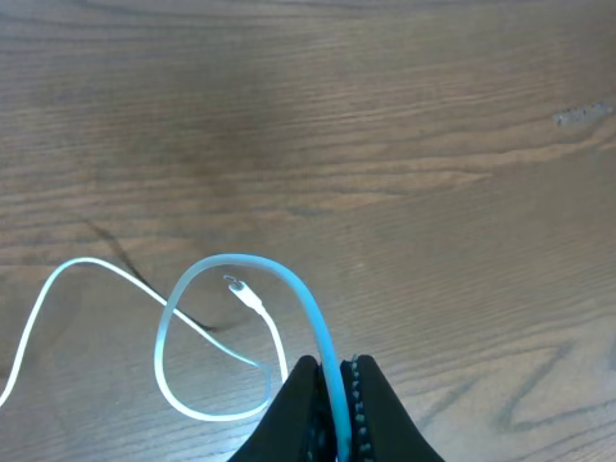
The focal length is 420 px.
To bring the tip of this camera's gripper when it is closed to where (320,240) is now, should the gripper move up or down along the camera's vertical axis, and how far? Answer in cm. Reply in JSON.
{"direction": "up", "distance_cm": 2.5}

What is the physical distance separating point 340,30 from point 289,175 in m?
0.163

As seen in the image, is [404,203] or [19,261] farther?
[404,203]

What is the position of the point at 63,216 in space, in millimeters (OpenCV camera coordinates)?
(-193, -12, 342)

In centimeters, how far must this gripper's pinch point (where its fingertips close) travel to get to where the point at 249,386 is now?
26.6

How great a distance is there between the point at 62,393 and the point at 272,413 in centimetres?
32.0

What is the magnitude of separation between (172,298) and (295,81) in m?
0.225

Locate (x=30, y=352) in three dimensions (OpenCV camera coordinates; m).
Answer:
(-0.205, 0.090, 0.321)

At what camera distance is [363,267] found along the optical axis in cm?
37.1

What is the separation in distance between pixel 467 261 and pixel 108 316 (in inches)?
12.35

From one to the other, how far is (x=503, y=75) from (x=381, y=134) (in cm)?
16.3

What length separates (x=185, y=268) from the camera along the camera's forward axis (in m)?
0.349

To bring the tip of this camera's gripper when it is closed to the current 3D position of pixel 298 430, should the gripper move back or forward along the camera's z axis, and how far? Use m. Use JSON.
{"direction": "back", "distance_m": 0.033}

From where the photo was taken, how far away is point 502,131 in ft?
1.383

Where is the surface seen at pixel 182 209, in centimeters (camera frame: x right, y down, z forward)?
(-10.4, -1.8, 35.7)

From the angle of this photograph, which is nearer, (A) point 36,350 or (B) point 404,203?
(A) point 36,350

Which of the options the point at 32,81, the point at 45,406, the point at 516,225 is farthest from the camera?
the point at 516,225

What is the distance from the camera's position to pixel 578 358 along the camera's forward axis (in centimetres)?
38.6

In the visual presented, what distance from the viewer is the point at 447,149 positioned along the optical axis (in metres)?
0.407

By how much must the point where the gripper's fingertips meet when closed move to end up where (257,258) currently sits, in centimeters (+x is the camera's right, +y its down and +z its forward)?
(-4.8, -1.1, 26.1)

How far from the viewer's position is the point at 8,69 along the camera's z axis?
0.358 metres

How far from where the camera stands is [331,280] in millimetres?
365

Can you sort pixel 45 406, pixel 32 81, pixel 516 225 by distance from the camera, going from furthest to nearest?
1. pixel 516 225
2. pixel 32 81
3. pixel 45 406

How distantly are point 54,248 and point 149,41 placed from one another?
0.196 metres

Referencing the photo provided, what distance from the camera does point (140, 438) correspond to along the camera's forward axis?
321 millimetres

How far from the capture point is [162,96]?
0.373m

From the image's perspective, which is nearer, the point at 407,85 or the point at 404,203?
the point at 404,203
